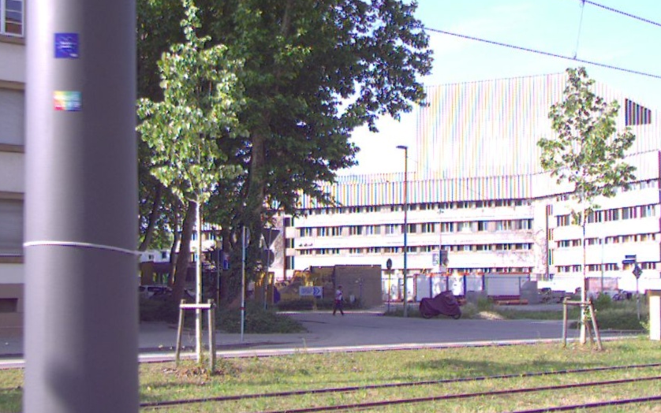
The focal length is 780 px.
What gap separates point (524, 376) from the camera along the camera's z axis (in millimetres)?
12669

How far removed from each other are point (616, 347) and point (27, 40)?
16842 millimetres

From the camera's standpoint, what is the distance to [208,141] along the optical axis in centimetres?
1277

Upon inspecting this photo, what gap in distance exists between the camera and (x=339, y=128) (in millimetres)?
25647

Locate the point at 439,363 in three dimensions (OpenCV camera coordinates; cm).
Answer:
(196, 274, 1403)

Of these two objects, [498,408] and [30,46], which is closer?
[30,46]

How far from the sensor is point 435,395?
10.6 metres

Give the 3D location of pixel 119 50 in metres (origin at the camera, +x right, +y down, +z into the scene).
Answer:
(-0.64, -0.45, 2.33)

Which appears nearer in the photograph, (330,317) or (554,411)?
(554,411)

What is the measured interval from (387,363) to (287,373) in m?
2.20

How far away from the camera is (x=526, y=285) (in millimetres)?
59184

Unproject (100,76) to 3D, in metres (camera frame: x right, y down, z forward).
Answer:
(-0.68, -0.37, 2.28)

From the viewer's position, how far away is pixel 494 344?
17363mm

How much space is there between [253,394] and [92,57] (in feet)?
28.8

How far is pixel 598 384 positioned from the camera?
11.9m

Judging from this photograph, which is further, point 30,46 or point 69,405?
point 69,405

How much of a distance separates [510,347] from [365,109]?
13.6m

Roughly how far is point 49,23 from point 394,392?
372 inches

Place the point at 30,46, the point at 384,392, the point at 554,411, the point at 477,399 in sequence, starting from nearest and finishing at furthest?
the point at 30,46 → the point at 554,411 → the point at 477,399 → the point at 384,392

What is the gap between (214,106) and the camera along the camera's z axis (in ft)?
43.2

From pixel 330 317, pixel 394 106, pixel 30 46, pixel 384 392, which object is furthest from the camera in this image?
pixel 330 317

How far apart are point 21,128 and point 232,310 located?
24.4 meters

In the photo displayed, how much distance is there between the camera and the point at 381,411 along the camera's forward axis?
9464 mm
